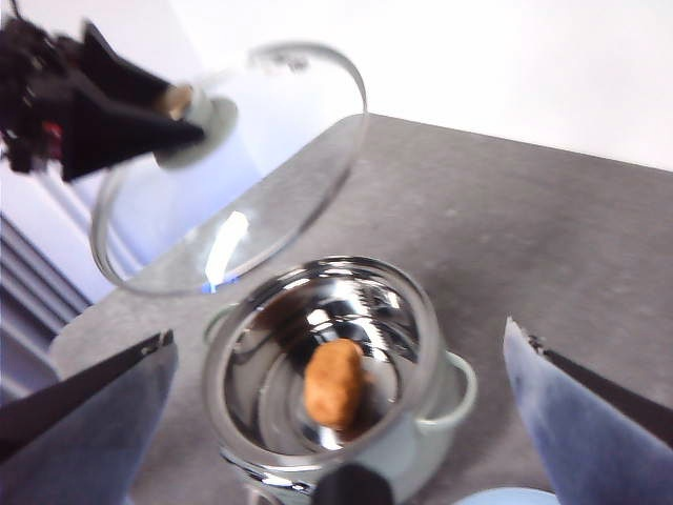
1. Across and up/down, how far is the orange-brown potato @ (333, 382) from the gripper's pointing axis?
Shift 1.0 cm to the left and 21.2 cm down.
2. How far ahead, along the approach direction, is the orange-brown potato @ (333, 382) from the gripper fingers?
About 26.6 cm along the axis.
